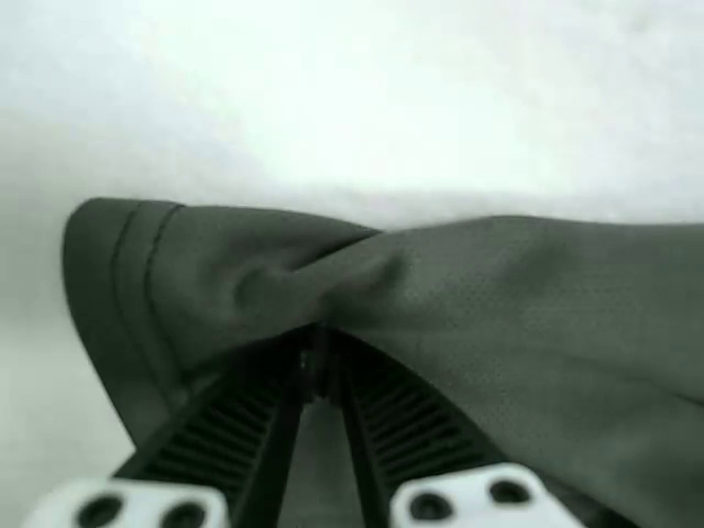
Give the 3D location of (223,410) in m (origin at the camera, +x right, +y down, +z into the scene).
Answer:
(-0.022, 0.028, 0.093)

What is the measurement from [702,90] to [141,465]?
13.7 centimetres

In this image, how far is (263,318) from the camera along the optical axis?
12.1 cm

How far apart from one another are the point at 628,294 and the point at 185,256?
10.3 centimetres

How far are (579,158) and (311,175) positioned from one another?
0.064 m

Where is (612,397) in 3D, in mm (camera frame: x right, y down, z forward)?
(70, 36, 130)

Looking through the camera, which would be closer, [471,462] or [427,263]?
[471,462]

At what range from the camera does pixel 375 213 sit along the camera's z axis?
4.95 inches

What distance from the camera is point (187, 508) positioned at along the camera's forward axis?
68mm

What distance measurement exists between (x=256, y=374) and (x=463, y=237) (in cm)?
5.7

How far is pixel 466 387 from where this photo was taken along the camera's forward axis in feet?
0.415

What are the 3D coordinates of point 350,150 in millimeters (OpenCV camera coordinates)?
(2, -26, 119)

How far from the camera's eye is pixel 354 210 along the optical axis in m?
0.125

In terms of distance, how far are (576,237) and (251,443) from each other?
0.282 feet

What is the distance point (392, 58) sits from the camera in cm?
11.1

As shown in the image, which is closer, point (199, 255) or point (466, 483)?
point (466, 483)

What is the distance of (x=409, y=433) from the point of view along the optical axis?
8.7 cm

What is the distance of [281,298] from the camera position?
0.118 meters

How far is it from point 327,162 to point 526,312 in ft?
0.195

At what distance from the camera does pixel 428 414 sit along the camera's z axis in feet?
0.300
